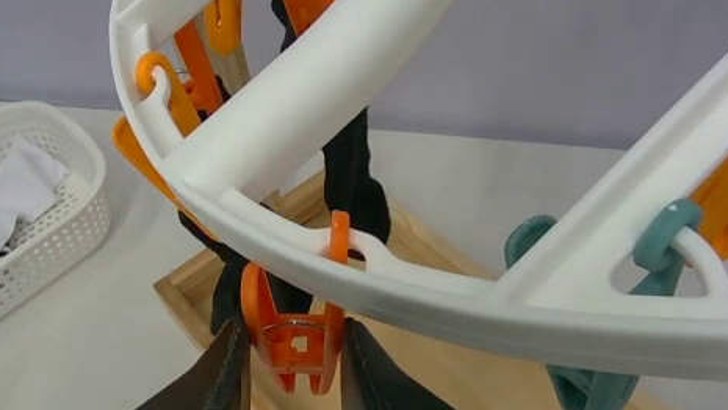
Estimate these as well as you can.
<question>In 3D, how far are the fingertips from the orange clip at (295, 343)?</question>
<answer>I estimate 0.5 cm.</answer>
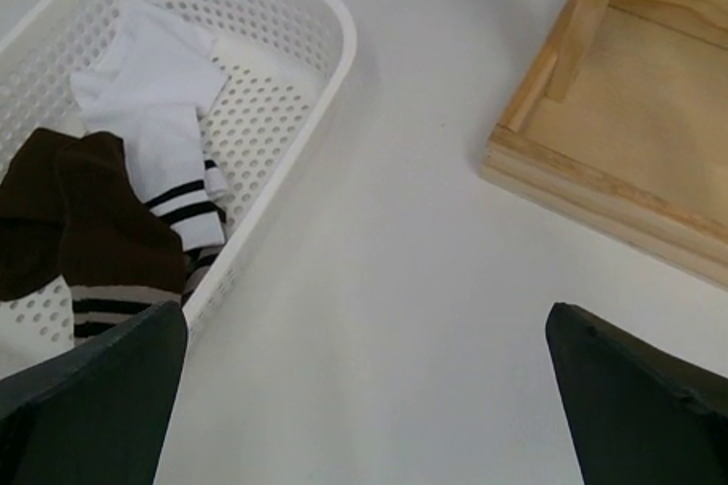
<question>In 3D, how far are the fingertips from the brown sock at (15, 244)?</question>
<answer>I estimate 39.0 cm.</answer>
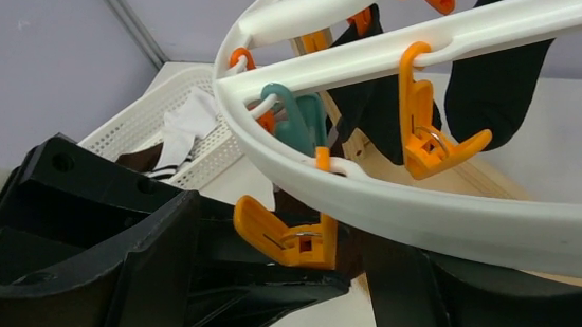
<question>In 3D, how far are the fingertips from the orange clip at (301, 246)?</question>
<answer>I estimate 2.3 cm.</answer>
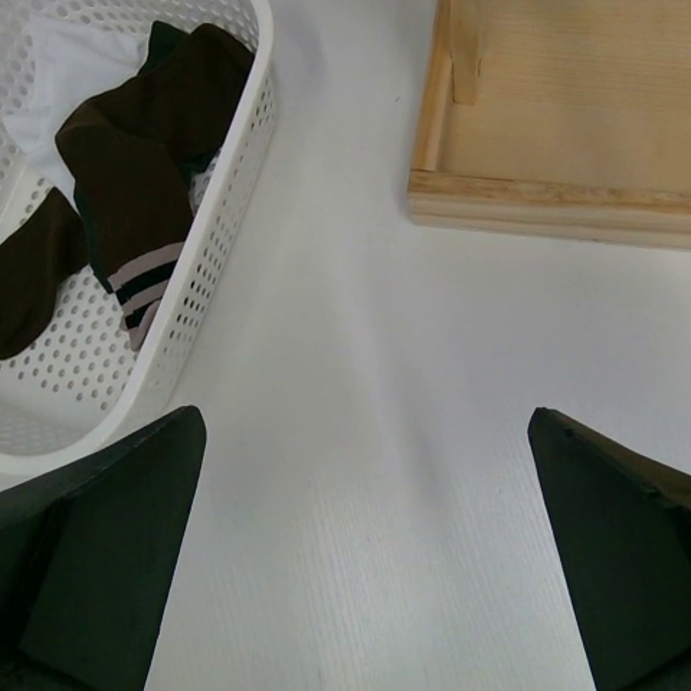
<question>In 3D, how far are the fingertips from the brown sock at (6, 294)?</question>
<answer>I estimate 39.6 cm.</answer>
